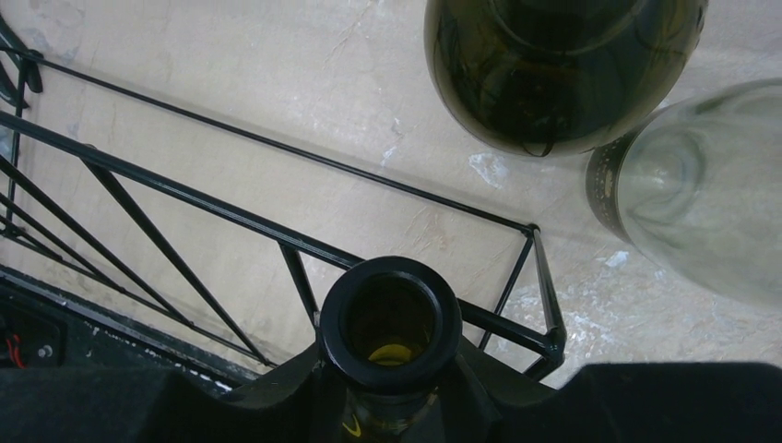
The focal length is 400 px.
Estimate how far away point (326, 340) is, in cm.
9.5
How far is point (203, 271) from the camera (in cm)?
38.9
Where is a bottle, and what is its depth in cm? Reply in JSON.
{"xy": [552, 69], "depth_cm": 9.0}
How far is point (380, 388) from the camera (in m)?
0.091
